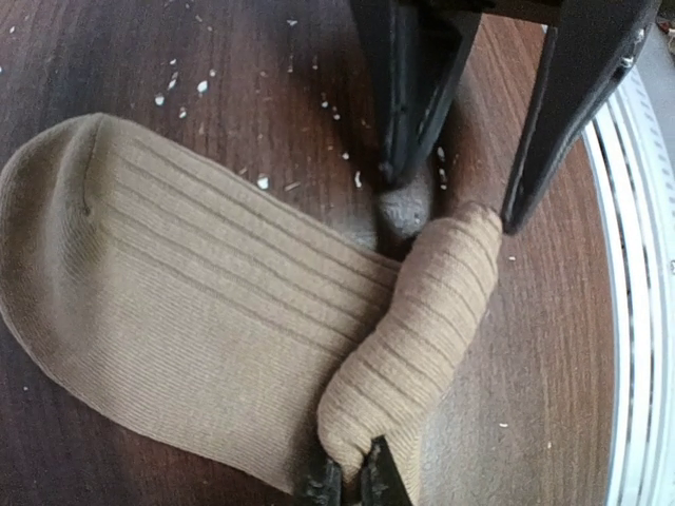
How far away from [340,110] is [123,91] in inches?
2.93

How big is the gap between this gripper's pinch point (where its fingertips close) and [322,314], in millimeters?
40

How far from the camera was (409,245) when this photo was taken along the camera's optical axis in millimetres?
115

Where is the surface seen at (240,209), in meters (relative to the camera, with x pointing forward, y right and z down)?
(0.097, -0.030, -0.015)

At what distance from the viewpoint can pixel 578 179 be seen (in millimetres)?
150

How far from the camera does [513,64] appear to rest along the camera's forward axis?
0.147 metres

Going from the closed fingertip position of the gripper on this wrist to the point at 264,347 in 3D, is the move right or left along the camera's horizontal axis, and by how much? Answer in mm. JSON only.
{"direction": "left", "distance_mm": 24}

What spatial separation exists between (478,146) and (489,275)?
0.066 m

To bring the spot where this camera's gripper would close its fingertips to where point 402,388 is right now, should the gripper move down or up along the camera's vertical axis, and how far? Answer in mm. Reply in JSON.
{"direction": "up", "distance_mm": 23}

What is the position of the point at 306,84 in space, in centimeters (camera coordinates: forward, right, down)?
(11.1, -1.4, -6.1)

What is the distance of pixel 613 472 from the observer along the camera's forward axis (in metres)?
0.139

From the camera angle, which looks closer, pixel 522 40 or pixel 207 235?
pixel 207 235

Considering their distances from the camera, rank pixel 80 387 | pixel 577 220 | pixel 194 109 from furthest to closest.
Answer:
pixel 577 220, pixel 194 109, pixel 80 387

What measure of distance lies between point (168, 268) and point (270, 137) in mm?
50

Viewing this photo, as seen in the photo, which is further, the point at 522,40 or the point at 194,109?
the point at 522,40

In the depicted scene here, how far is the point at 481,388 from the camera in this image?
4.59 inches

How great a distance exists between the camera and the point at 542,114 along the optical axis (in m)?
0.068

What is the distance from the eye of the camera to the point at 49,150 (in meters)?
0.081

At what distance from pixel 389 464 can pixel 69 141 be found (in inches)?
5.05

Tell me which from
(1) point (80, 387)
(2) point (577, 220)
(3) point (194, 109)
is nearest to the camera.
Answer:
(1) point (80, 387)

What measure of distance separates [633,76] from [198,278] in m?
0.331

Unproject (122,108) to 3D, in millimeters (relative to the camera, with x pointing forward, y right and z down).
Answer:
(91, -72, -50)

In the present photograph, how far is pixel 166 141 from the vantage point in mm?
93

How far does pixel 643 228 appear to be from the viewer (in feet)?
0.546

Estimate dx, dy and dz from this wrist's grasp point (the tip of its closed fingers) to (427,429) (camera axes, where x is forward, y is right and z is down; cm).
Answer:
(1.5, 2.6, 0.3)

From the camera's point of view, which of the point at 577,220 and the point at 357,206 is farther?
the point at 577,220

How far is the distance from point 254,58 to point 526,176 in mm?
95
